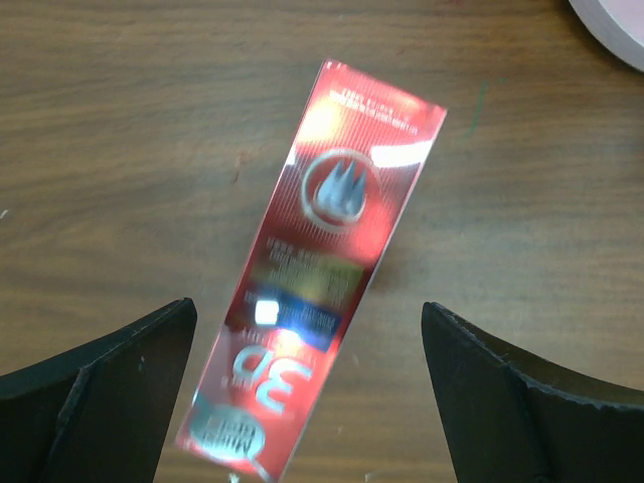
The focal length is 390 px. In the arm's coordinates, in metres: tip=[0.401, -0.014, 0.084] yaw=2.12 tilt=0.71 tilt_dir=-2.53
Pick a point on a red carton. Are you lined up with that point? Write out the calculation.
Red carton: pixel (313, 273)
Going straight down, the gripper lands at: (312, 290)
Gap right in the picture ≈ 0.000 m
Gap up in the picture ≈ 0.008 m
Picture right, in the arm's axes = (cos(yaw), sin(yaw)) = (cos(2.12), sin(2.12)) = (-0.522, 0.853)
Picture up, in the arm's axes = (-sin(yaw), cos(yaw)) = (-0.853, -0.522)
Move = gap right × picture right + gap up × picture up = 0.000 × (-0.522, 0.853) + 0.008 × (-0.853, -0.522) = (-0.007, -0.004) m
Goal = tip + move = (0.401, -0.014) + (-0.007, -0.004) = (0.394, -0.018) m
Length of the move = √((-0.007)² + (-0.004)²) = 0.008 m
Lined up (within 0.02 m)? 0.008 < 0.02, so yes
